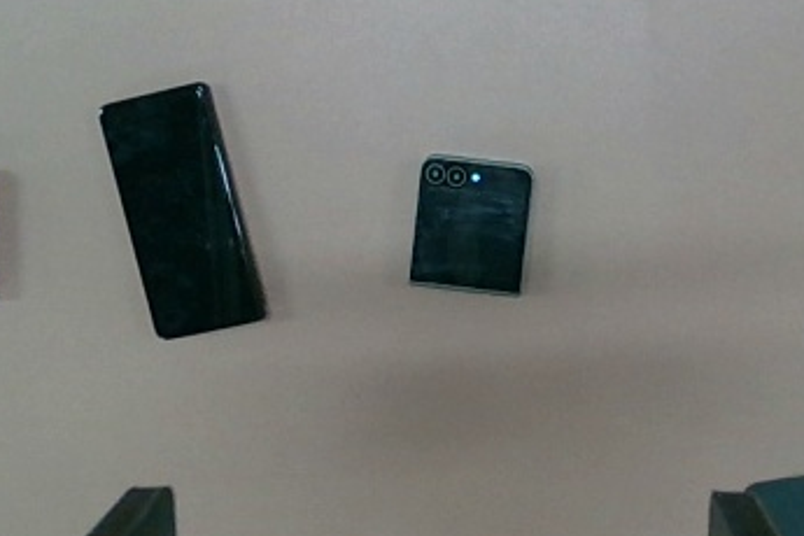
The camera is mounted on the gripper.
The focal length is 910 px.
### In this image, is the longer black slab phone near (201, 283) narrower than 3 cm?
no

### Measure the small squarish black phone near (471, 201) to the longer black slab phone near (201, 283), straight line. Give it in centimetres. Number only.
18.5

### Can u tell how long the longer black slab phone near (201, 283) is
Give it in centimetres. Number only.
15.7

### How wide must the gripper open to fit around the small squarish black phone near (471, 201) (centimetres)? Number only.
7.1

